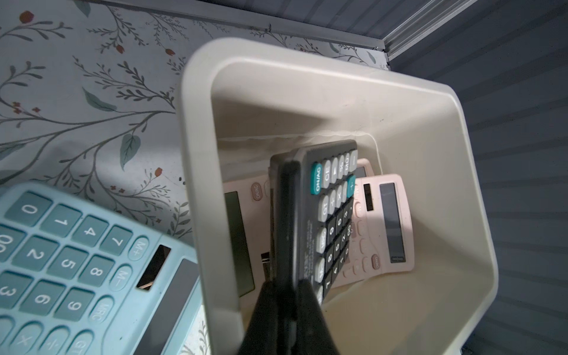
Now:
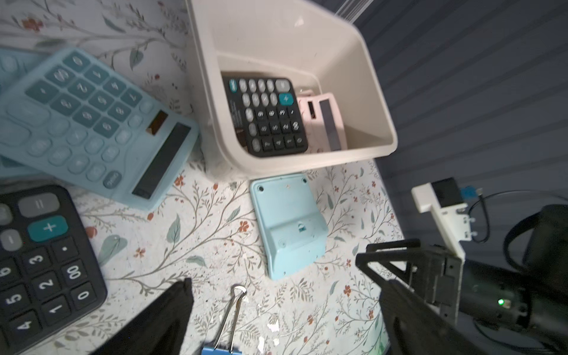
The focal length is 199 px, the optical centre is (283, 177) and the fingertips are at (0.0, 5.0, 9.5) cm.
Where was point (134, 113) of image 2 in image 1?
[120, 265]
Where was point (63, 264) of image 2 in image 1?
out of view
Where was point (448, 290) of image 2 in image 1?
out of view
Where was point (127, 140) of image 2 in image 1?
[106, 313]
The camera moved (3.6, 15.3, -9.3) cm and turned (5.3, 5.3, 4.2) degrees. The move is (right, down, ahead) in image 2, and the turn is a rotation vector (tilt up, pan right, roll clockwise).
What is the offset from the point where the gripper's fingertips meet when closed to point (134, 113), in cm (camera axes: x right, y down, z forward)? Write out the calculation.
Match in image 1: (120, 265)
Lens distortion: small
Without the rotation = (120, 265) rotated by (-5.3, -5.3, -4.2) degrees = (85, 312)
Disparity in y = 312 − 113 = 199 px
Pixels from centre = 312 − 177 = 135 px
Depth = (focal length × move down − pixels from centre × move ahead) ÷ disparity = (199 × 15.3 − 135 × (-9.3)) ÷ 199 = (3044.7 − (-1255.5)) ÷ 199 = 4300.2 ÷ 199 = 21.6 cm
Right of the camera ≈ -16.2 cm
Down from the camera ≈ -6.5 cm
Offset = (right, down, depth) − fingertips = (-16.2, -6.5, 21.6) − (0.0, 5.0, 9.5) = (-16.2, -11.5, 12.1) cm
If I closed now, would that point be between the fingertips? no
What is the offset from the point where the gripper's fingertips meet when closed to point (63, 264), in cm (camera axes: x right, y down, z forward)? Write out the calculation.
Match in image 1: out of view, so can't triangulate
Depth ≈ 17.8 cm
Right of the camera ≈ -19.7 cm
Down from the camera ≈ 7.3 cm
Offset = (right, down, depth) − fingertips = (-19.7, 7.3, 17.8) − (0.0, 5.0, 9.5) = (-19.7, 2.3, 8.3) cm
If I closed now, would that point be between the fingertips? no
